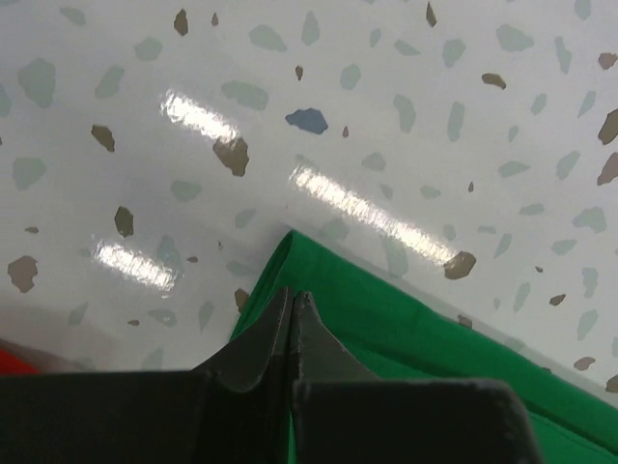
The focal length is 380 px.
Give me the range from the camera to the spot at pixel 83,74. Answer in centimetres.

15.9 cm.

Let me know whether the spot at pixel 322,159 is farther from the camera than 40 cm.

No.

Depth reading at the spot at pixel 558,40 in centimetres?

18.9 cm.

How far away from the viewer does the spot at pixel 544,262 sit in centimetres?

21.0 cm.

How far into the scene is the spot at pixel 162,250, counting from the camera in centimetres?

17.7 cm.

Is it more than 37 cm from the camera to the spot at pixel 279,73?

No.

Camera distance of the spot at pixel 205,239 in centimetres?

17.9 cm.

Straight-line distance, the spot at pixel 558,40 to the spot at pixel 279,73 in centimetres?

14.3 cm.

